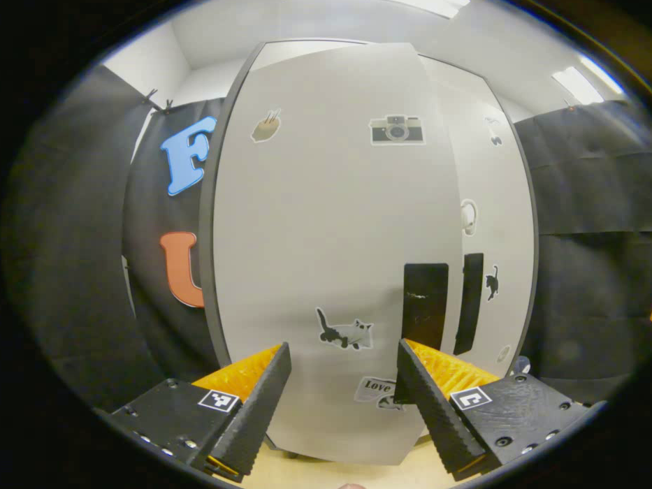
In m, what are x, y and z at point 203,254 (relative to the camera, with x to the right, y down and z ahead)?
(-0.147, 0.013, 0.238)

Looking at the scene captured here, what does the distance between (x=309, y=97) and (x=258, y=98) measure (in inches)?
2.88

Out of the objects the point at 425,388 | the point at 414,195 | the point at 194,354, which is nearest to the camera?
the point at 425,388

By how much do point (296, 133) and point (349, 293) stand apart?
0.208 metres

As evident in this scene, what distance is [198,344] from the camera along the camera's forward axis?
0.708 metres

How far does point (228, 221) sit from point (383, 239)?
0.170 metres

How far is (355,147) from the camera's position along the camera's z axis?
0.707 feet

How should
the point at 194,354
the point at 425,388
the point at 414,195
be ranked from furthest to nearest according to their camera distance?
the point at 194,354, the point at 414,195, the point at 425,388

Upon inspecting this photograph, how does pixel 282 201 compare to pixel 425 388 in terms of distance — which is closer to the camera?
pixel 425 388

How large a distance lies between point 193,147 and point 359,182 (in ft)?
2.745

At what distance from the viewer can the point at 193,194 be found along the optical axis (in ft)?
2.326

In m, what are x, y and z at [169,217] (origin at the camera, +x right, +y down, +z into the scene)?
(-0.594, -0.115, 0.686)

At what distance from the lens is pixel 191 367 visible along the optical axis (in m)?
0.703

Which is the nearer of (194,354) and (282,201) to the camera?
(282,201)

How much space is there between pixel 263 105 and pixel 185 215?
0.647 metres

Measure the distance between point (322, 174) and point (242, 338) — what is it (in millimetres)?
230

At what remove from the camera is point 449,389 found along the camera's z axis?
0.070m

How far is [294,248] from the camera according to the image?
22.5 centimetres

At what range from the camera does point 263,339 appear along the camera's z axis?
0.229 meters

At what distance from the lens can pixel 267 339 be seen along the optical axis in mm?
229

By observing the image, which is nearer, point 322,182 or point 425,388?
point 425,388

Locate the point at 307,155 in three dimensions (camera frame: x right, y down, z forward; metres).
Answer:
(-0.021, -0.108, 0.222)

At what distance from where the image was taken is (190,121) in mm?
694
